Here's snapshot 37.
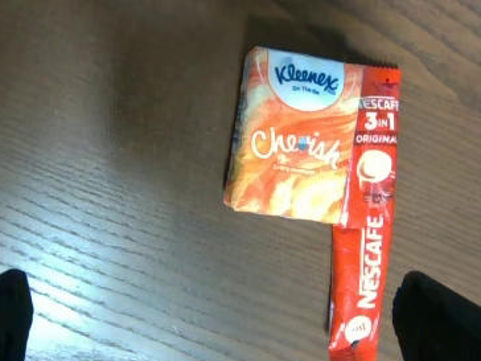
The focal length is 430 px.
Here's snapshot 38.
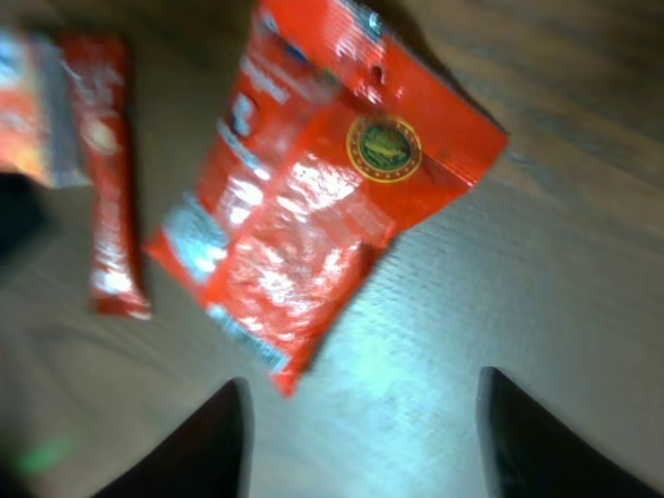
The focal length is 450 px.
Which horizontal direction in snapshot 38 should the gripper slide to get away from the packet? right
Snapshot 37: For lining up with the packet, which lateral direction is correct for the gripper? right
